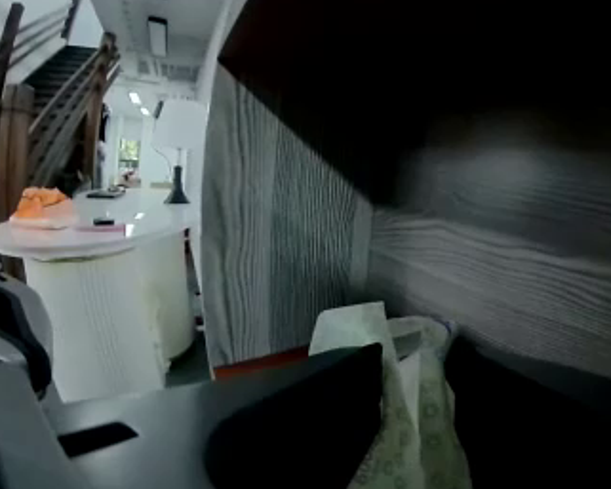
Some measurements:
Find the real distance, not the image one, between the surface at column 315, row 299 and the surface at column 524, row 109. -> 19.8 cm
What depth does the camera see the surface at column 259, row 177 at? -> 19.6 cm
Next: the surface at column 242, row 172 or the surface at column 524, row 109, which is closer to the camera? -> the surface at column 524, row 109
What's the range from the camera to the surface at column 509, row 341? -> 12.8 cm
